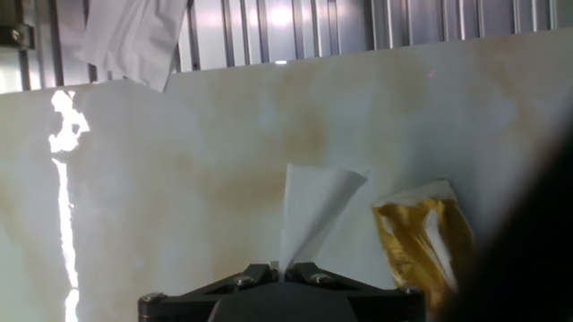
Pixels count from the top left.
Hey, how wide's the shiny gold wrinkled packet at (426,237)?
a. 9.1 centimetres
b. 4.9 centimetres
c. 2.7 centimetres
a. 9.1 centimetres
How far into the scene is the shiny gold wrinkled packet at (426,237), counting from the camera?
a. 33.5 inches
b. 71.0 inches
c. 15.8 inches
c. 15.8 inches
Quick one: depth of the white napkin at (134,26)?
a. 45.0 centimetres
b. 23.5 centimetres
a. 45.0 centimetres
